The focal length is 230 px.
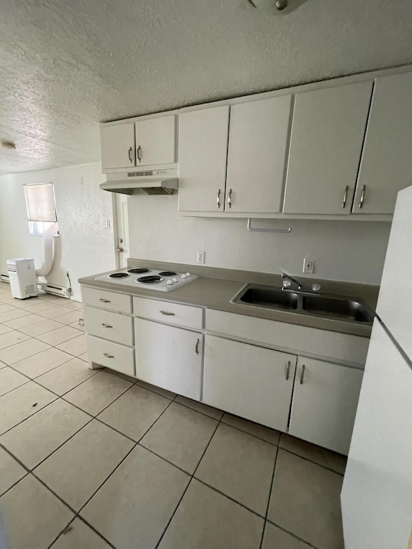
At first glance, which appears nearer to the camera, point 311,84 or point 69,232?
point 311,84

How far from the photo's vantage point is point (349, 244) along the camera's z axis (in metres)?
1.60

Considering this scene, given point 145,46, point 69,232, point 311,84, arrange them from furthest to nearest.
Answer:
point 69,232 > point 311,84 > point 145,46

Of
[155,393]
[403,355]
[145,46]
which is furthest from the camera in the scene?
[155,393]

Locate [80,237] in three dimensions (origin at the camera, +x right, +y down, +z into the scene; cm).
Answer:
(-200, -59, 357)

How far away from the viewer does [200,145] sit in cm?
162

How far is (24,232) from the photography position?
4.38 m

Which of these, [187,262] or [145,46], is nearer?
[145,46]

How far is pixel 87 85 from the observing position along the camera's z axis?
147 centimetres

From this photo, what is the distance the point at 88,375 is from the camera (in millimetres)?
2049

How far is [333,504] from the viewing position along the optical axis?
1.15m

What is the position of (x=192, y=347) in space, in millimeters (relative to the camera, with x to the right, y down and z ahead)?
(-95, 502, 1553)

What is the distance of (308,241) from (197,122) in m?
1.18

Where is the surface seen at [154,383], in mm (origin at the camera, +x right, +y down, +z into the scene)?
(-411, 869, 1787)

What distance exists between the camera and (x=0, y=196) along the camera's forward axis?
14.9ft

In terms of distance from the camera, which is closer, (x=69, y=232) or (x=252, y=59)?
(x=252, y=59)

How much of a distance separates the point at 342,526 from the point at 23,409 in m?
2.08

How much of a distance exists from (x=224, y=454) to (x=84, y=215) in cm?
349

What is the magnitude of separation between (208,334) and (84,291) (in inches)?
46.4

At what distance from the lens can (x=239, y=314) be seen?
4.51ft

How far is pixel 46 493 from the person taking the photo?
45.0 inches

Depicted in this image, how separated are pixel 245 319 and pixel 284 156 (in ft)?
3.45

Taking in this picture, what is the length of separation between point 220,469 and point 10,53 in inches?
100
